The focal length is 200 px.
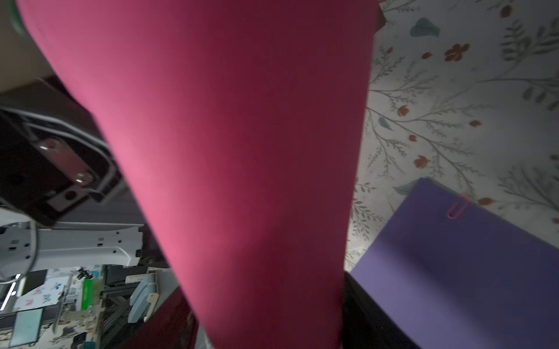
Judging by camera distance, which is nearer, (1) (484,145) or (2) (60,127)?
(2) (60,127)

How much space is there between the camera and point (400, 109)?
8.34 inches

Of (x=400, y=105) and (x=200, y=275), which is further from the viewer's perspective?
(x=400, y=105)

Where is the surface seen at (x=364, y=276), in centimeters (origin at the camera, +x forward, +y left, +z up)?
(21.1, -10.1, -10.6)

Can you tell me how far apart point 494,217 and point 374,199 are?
87 mm

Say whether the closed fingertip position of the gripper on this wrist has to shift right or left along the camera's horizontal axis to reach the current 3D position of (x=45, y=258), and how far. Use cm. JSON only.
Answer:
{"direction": "left", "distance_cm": 37.3}

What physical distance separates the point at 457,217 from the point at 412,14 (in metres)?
0.209

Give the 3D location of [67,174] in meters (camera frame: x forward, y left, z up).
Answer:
(0.113, 0.118, -0.002)

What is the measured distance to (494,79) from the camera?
0.161 m

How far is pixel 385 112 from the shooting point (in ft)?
0.736

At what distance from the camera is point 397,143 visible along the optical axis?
209 millimetres

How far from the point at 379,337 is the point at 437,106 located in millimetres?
209

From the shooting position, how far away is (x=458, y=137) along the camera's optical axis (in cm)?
17.2

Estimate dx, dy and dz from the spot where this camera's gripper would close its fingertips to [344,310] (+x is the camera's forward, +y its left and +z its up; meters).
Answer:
(-0.013, -0.031, -0.004)

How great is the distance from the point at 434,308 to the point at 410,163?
0.119 meters

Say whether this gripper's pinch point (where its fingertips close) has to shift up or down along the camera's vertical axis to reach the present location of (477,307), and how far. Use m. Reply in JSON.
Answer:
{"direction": "down", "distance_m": 0.045}

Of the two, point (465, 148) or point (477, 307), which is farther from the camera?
point (465, 148)

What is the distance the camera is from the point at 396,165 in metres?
0.206

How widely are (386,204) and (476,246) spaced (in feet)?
0.228

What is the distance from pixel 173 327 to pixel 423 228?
0.678 ft

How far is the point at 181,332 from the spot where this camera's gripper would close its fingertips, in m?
0.041

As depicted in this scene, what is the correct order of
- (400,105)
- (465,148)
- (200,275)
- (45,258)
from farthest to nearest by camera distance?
1. (45,258)
2. (400,105)
3. (465,148)
4. (200,275)

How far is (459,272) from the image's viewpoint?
6.20 inches

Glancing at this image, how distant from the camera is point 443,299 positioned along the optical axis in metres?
0.161

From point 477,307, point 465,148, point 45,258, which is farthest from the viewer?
point 45,258

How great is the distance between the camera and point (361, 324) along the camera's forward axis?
7.0cm

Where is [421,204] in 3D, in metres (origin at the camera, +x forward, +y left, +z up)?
(0.183, -0.142, -0.029)
